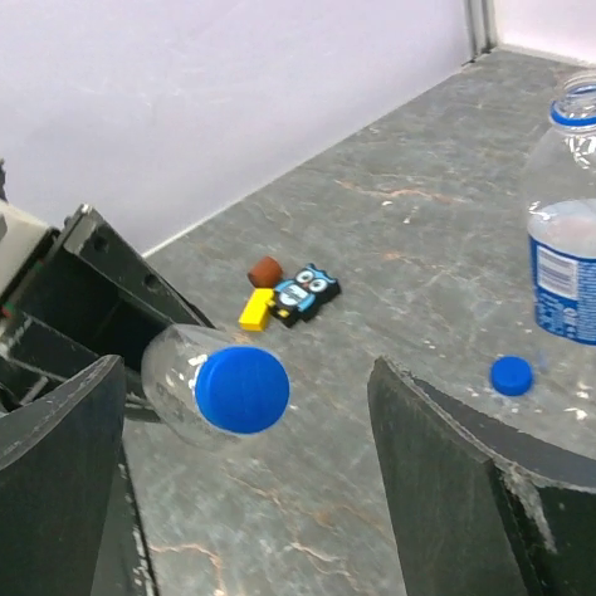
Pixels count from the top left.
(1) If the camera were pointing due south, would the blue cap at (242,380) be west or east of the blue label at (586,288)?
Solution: east
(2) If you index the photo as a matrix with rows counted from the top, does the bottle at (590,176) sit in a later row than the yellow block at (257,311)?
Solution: no
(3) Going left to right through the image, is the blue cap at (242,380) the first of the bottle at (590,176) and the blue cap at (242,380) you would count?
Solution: yes
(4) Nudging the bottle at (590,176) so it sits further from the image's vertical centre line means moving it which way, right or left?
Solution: right
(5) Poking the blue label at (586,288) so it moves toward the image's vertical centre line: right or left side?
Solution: right
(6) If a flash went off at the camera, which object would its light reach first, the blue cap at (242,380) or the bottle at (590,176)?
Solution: the blue cap
